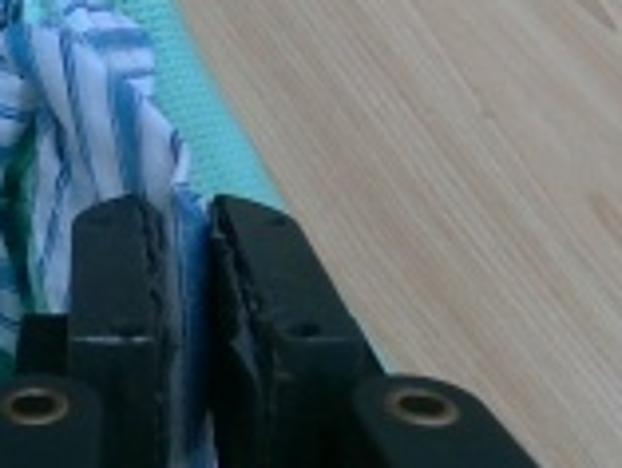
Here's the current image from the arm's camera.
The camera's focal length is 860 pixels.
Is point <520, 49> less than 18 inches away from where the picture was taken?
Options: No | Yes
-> Yes
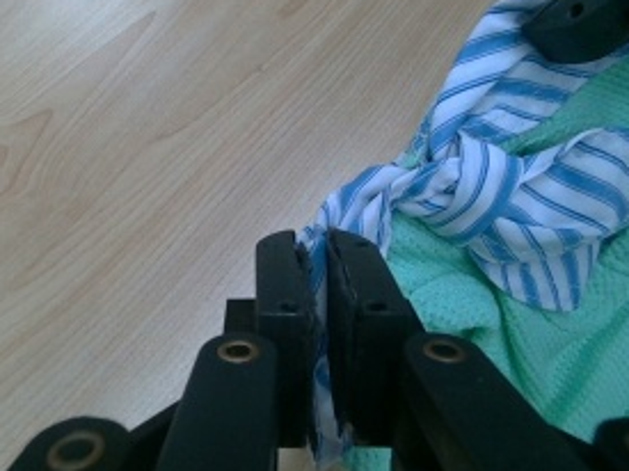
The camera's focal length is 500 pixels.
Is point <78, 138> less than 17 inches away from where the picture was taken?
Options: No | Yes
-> Yes
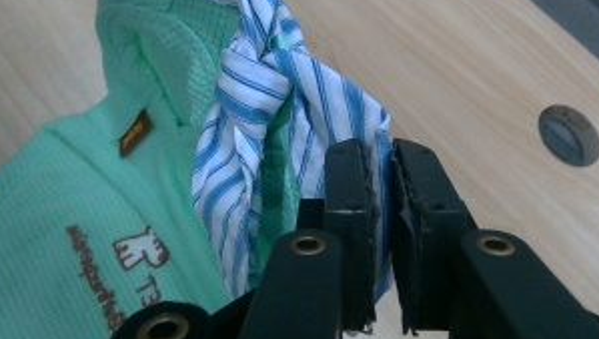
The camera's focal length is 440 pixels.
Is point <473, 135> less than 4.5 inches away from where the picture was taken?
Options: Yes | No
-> No
